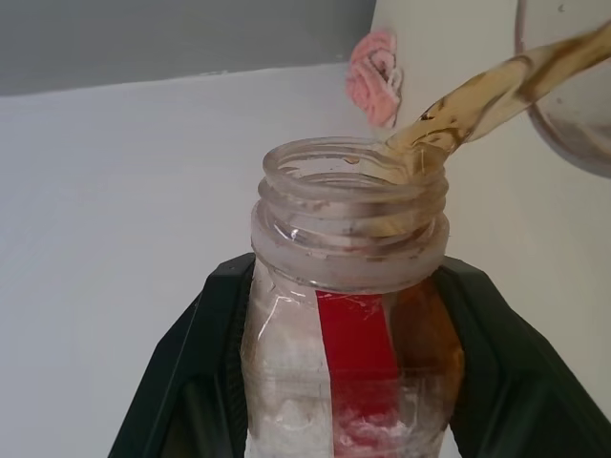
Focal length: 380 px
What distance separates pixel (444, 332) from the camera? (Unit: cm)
6.7 cm
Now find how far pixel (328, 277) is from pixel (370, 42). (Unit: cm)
62.3 cm
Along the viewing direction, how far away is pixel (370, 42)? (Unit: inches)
23.5 in
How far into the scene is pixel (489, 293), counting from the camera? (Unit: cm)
7.1 cm
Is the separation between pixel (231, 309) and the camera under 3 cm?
no
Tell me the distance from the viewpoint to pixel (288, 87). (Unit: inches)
30.4 in
